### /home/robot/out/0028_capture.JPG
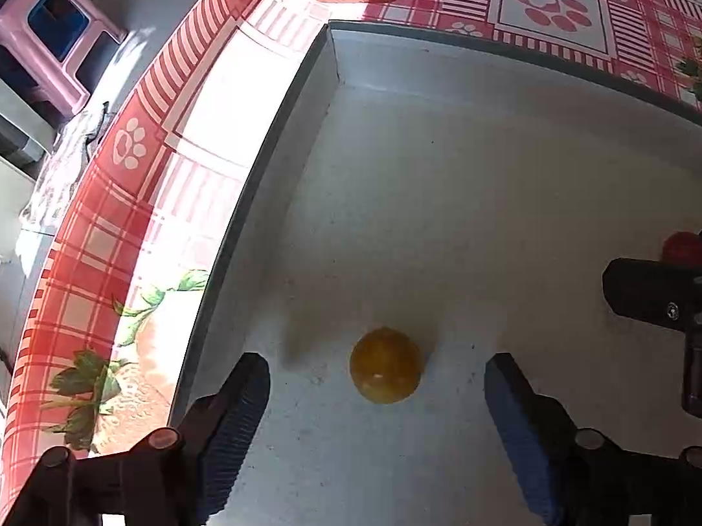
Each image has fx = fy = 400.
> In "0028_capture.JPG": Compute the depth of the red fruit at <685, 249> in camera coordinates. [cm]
12.0
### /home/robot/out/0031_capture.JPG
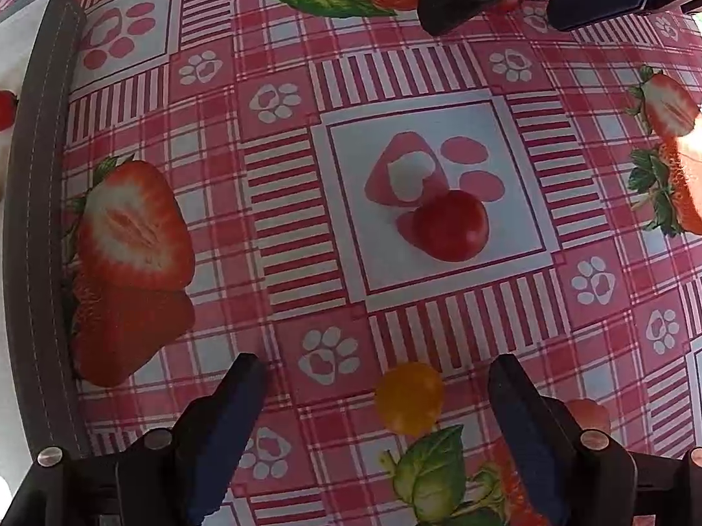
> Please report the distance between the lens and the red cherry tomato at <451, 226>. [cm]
11.7
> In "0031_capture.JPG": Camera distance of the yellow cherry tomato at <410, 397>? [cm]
10.9
